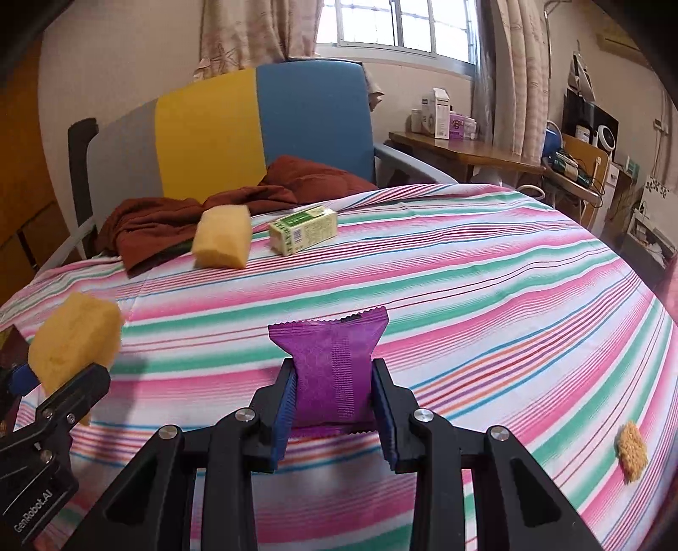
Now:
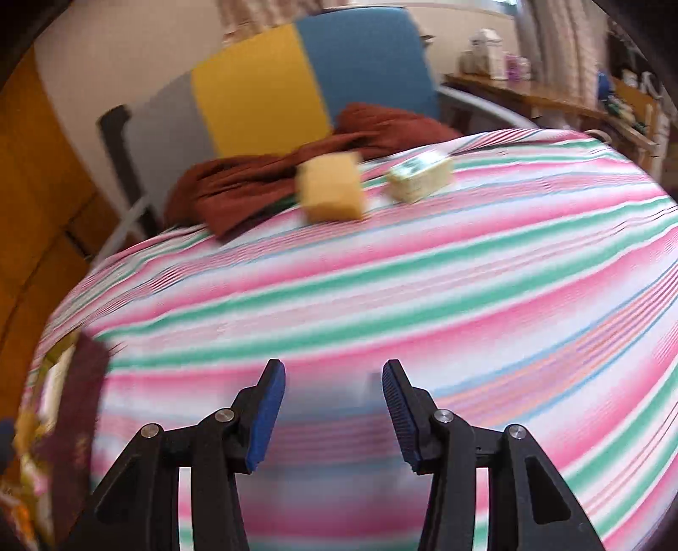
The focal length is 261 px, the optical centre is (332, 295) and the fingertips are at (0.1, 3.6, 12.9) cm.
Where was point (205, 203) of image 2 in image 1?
[123, 237]
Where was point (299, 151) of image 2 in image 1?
[208, 199]
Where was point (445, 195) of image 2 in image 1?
[325, 247]
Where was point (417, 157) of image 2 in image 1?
[305, 211]
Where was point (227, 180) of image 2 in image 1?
[144, 219]
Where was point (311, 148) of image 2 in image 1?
[215, 198]
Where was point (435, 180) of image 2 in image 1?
[315, 234]
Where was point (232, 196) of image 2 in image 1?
[146, 234]
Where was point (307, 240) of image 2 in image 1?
[190, 283]
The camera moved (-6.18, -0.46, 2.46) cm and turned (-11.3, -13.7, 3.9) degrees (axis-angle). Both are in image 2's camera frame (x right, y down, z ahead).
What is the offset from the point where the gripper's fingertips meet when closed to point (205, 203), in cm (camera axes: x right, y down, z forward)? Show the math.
Match in image 1: (123, 237)
Lens distortion: too large to triangulate
Estimated depth ≈ 26.0 cm
Right of the camera ≈ -14.6 cm
Down from the camera ≈ -10.6 cm
Offset = (right, down, depth) − fingertips = (-14.6, -10.6, 26.0) − (0.1, 3.6, 12.9) = (-14.7, -14.2, 13.1) cm
Is that point where the fingertips would close? no
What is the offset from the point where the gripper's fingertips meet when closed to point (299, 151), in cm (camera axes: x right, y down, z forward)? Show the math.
Match in image 1: (208, 199)
Lens distortion: too large to triangulate
Estimated depth ≈ 27.6 cm
Right of the camera ≈ -3.9 cm
Down from the camera ≈ -17.3 cm
Offset = (right, down, depth) − fingertips = (-3.9, -17.3, 27.6) − (0.1, 3.6, 12.9) = (-4.0, -20.9, 14.7) cm
Is that point where the fingertips would close? no
